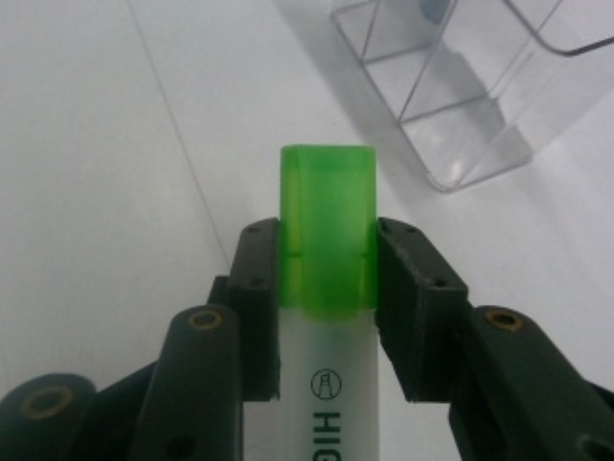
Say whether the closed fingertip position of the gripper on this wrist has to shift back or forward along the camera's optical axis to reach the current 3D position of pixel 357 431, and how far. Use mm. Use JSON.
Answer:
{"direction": "back", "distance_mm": 24}

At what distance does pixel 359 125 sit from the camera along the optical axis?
8.23 inches

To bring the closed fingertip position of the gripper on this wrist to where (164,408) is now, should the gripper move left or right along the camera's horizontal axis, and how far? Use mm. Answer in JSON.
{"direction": "left", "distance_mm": 22}

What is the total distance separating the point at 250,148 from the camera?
0.198m

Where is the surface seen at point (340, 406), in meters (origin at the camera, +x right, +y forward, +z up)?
(0.007, 0.088, -0.037)

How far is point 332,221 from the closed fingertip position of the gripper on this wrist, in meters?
0.024

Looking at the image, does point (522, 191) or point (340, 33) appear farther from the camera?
point (340, 33)

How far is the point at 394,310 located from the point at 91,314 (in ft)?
0.428

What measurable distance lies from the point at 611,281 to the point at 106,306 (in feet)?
0.711

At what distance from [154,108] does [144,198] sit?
0.050 meters

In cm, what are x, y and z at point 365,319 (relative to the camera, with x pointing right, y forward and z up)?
(1.3, 9.1, -1.9)

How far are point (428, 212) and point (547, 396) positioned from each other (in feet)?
0.474

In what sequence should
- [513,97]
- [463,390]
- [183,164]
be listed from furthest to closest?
[183,164]
[513,97]
[463,390]

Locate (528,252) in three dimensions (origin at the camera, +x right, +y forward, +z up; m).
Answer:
(0.099, 0.190, -0.010)

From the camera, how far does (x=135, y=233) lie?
17.7cm

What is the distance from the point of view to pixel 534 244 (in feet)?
0.630

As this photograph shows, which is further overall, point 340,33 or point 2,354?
point 340,33

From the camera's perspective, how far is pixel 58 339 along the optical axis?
6.19 inches

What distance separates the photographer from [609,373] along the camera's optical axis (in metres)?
0.173

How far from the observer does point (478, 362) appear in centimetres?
6.5

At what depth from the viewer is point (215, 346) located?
6.4cm

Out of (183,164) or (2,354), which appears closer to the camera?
(2,354)

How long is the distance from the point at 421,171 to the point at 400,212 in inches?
0.98

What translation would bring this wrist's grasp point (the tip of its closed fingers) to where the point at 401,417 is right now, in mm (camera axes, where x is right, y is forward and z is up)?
(31, 46, -64)

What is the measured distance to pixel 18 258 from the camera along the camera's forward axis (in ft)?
0.550

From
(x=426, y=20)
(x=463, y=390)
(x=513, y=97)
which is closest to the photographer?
(x=463, y=390)

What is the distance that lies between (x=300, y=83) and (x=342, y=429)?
17.5 centimetres
